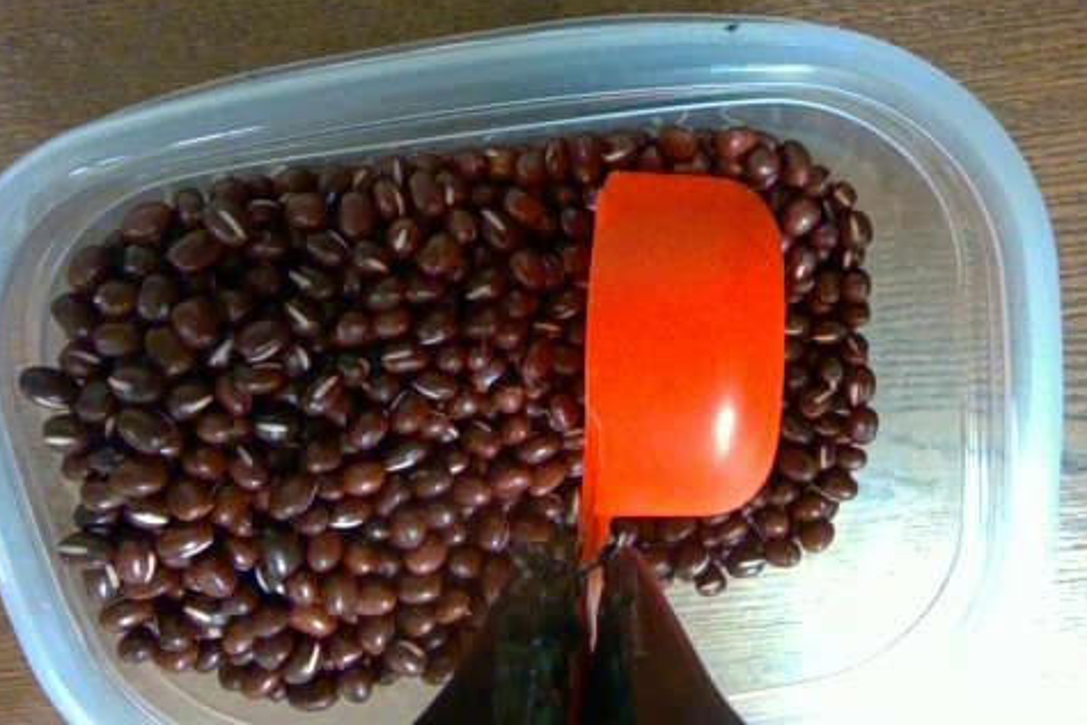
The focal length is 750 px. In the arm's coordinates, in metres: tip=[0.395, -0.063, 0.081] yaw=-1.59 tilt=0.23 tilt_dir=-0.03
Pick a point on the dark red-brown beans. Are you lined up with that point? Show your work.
Dark red-brown beans: at (329, 427)
Going straight down, the gripper lands at: (593, 508)
Gap right in the picture ≈ -0.043 m
Gap up in the picture ≈ 0.009 m
Picture right, in the arm's axes = (cos(yaw), sin(yaw)) = (cos(-1.59), sin(-1.59)) = (-0.019, -1.000)
Picture up, in the arm's axes = (-sin(yaw), cos(yaw)) = (1.000, -0.019)
Move = gap right × picture right + gap up × picture up = -0.043 × (-0.019, -1.000) + 0.009 × (1.000, -0.019) = (0.010, 0.043) m
Goal = tip + move = (0.395, -0.063) + (0.010, 0.043) = (0.405, -0.020) m
Length of the move = √(0.010² + 0.043²) = 0.044 m
Lined up (within 0.02 m)? 0.044 ≥ 0.02, so no
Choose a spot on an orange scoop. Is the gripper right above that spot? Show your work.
Orange scoop: at (682, 347)
Going straight down, the gripper lands at: (593, 508)
Gap right in the picture ≈ 0.014 m
Gap up in the picture ≈ 0.025 m
Picture right, in the arm's axes = (cos(yaw), sin(yaw)) = (cos(-1.59), sin(-1.59)) = (-0.019, -1.000)
Picture up, in the arm's axes = (-sin(yaw), cos(yaw)) = (1.000, -0.019)
Move = gap right × picture right + gap up × picture up = 0.014 × (-0.019, -1.000) + 0.025 × (1.000, -0.019) = (0.025, -0.014) m
Goal = tip + move = (0.395, -0.063) + (0.025, -0.014) = (0.420, -0.077) m
Length of the move = √(0.025² + (-0.014)²) = 0.029 m
Lined up (within 0.02 m)? 0.029 ≥ 0.02, so no
